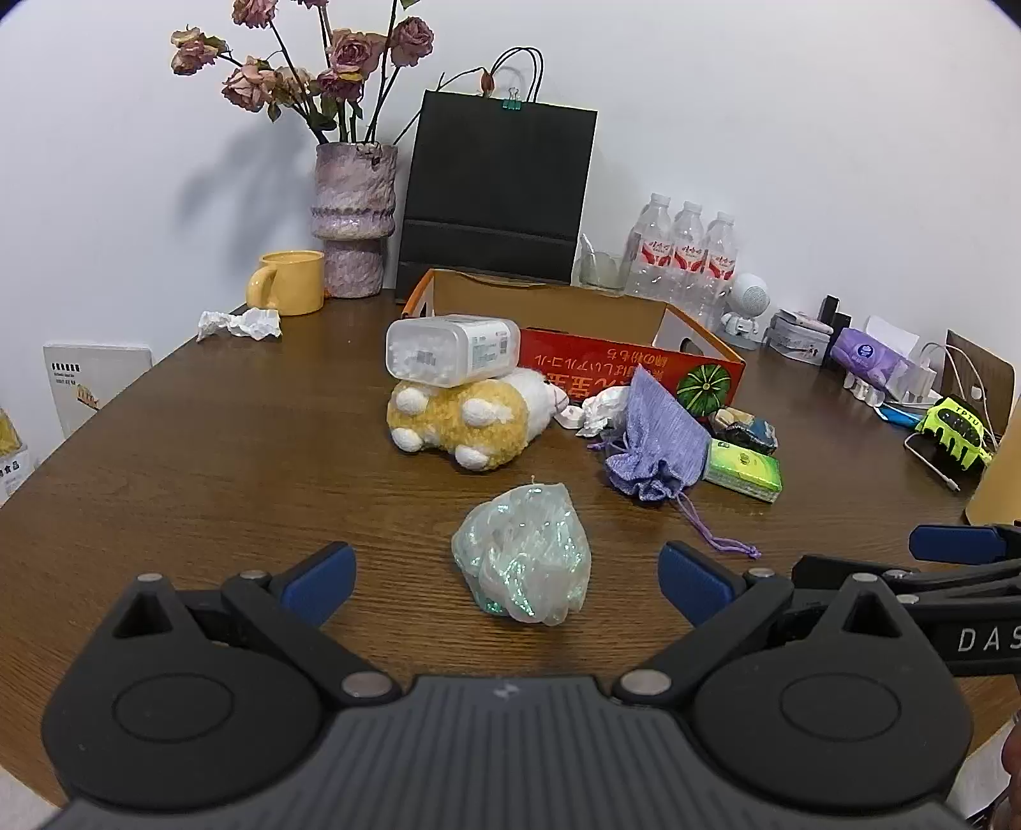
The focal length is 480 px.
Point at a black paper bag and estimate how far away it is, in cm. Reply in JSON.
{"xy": [498, 192], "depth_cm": 62.2}
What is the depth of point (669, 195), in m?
0.727
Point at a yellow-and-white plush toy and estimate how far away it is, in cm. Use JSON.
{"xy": [466, 415], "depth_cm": 30.8}
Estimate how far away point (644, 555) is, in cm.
28.3
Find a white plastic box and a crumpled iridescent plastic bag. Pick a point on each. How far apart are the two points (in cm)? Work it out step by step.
White plastic box: at (454, 352), depth ~ 29.9 cm
Crumpled iridescent plastic bag: at (524, 556), depth ~ 20.5 cm
Gap across the image ~ 11.2 cm
Depth gap = 29.9 - 20.5 = 9.4 cm
Total distance = sqrt(gap across the image**2 + depth gap**2) = sqrt(11.2**2 + 9.4**2) = 14.6 cm
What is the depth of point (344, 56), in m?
0.427
